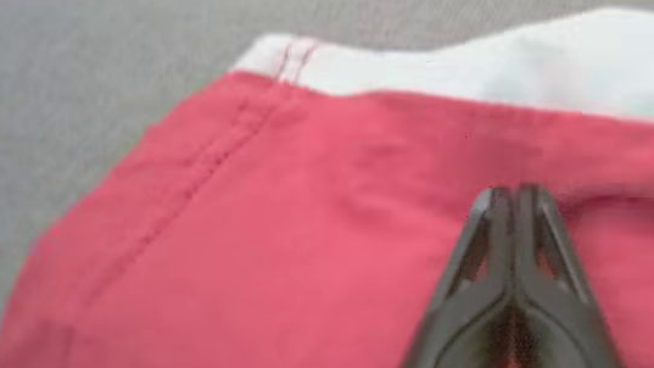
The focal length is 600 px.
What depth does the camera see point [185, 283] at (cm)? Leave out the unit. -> 10.8
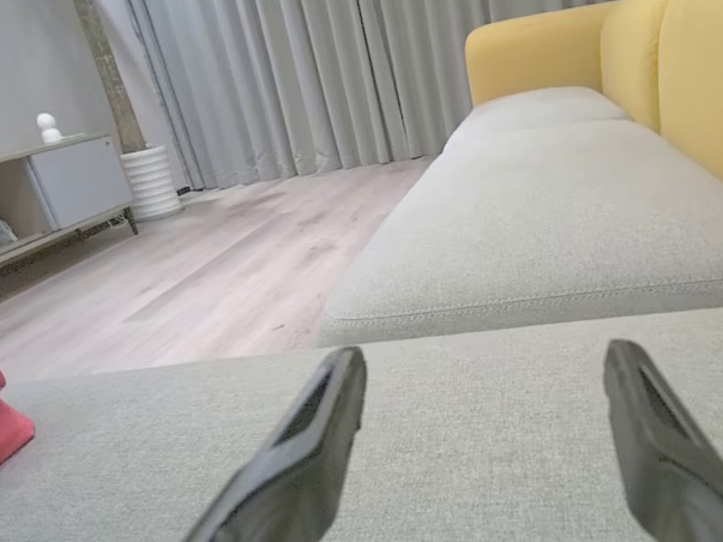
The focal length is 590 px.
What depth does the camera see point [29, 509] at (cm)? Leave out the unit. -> 36.0
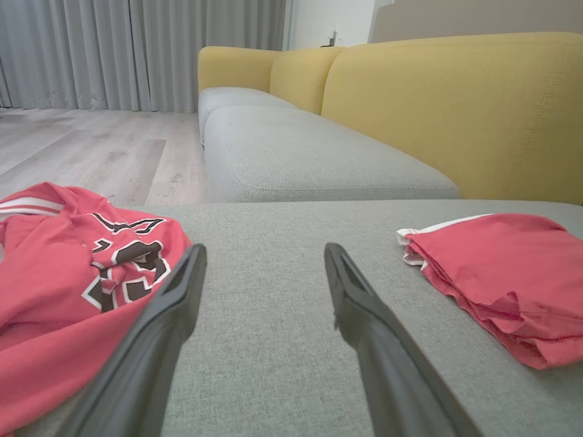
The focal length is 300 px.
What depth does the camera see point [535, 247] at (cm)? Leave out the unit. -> 26.2
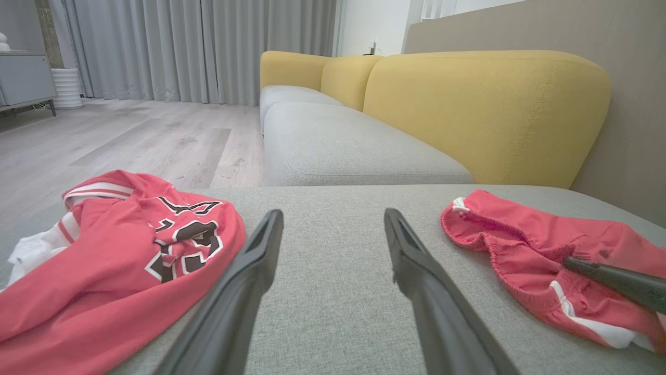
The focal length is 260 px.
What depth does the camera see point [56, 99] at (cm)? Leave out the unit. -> 212.2
